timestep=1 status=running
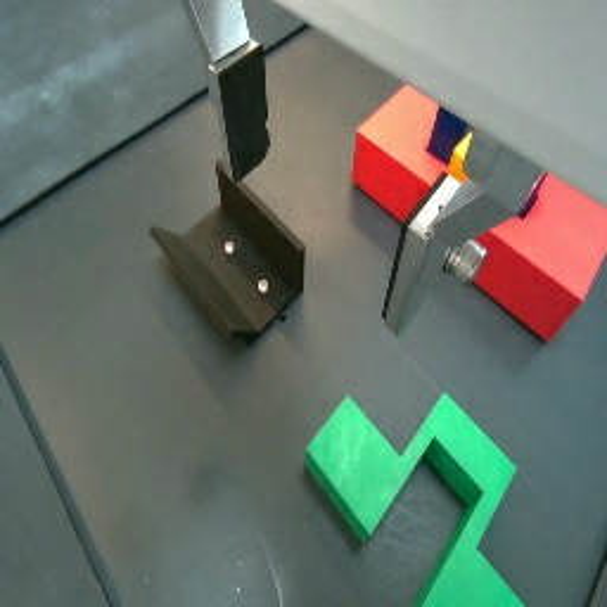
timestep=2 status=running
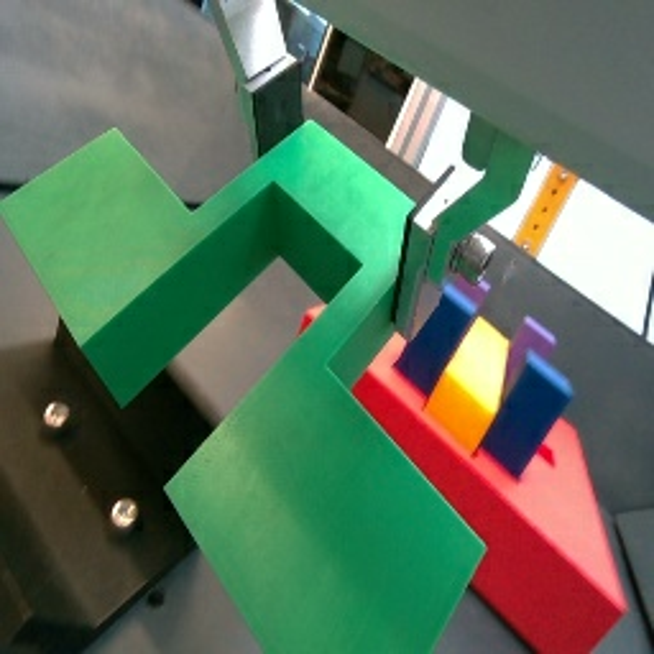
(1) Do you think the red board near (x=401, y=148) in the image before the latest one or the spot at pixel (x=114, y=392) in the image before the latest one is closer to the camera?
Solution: the spot at pixel (x=114, y=392) in the image before the latest one
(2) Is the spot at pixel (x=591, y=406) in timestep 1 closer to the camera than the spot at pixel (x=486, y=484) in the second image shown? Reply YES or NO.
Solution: NO
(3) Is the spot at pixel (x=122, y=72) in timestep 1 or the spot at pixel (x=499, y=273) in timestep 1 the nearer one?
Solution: the spot at pixel (x=499, y=273) in timestep 1
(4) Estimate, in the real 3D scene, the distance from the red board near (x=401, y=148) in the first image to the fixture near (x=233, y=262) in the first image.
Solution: 187 mm
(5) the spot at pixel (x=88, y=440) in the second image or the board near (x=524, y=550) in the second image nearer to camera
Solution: the spot at pixel (x=88, y=440) in the second image
